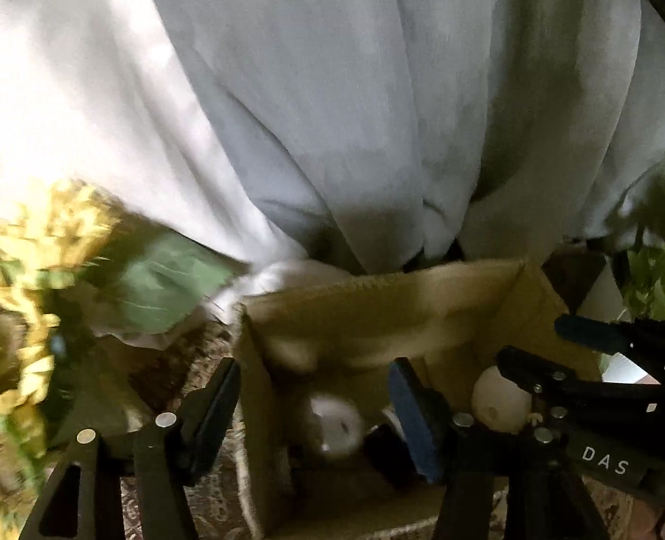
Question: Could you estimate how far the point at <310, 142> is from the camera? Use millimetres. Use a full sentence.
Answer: The camera is separated from the point at <310, 142> by 161 mm.

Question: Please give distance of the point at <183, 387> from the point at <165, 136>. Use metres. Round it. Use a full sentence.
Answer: As the crow flies, the point at <183, 387> to the point at <165, 136> is 0.26 m.

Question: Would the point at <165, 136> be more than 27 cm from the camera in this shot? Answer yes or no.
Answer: No.

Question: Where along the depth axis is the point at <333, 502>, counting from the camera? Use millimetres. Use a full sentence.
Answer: The camera is separated from the point at <333, 502> by 196 mm.

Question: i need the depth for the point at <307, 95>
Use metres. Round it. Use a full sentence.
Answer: From where the picture was taken, the point at <307, 95> is about 0.13 m away.

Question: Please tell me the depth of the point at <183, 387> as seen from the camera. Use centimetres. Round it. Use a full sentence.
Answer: Seen from the camera, the point at <183, 387> lies at a depth of 28 cm.

